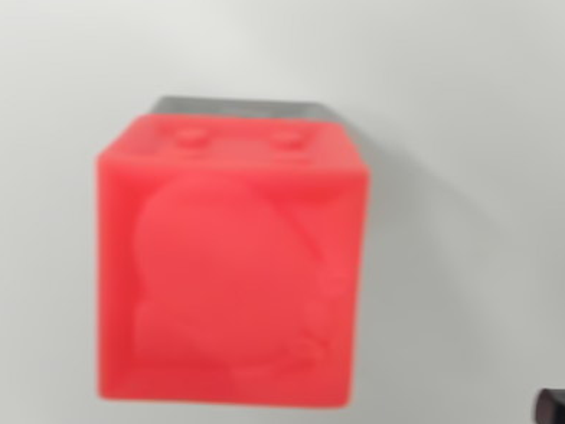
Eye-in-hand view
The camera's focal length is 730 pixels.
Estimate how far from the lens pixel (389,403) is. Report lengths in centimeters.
Its depth is about 28.0 cm.
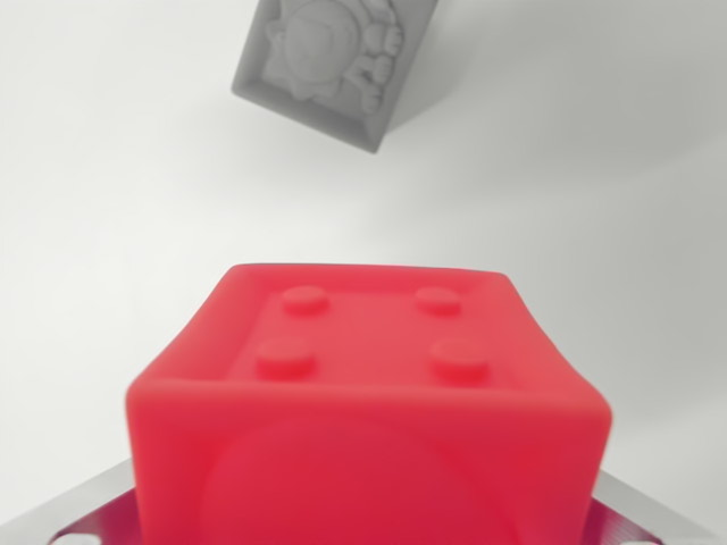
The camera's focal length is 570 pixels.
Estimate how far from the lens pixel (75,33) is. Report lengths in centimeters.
Its depth is about 23.9 cm.
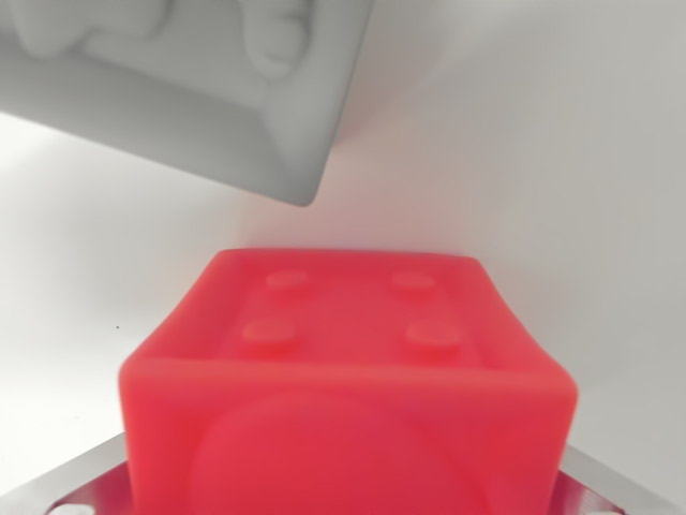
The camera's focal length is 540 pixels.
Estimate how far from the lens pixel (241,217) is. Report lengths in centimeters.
Its depth is about 11.3 cm.
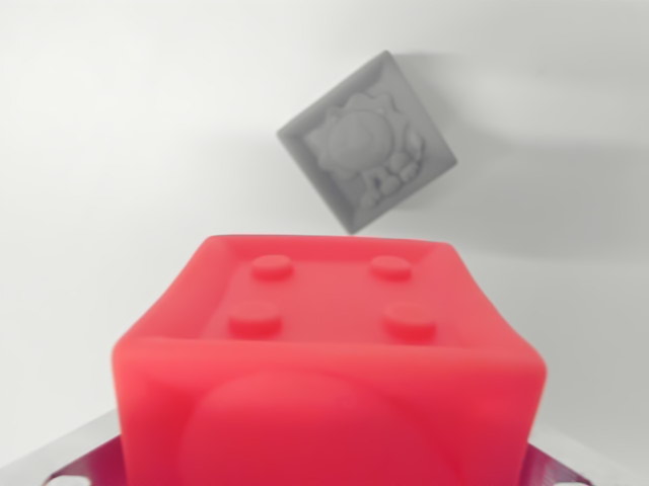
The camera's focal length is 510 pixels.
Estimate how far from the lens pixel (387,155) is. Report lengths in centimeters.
Its depth is about 21.3 cm.
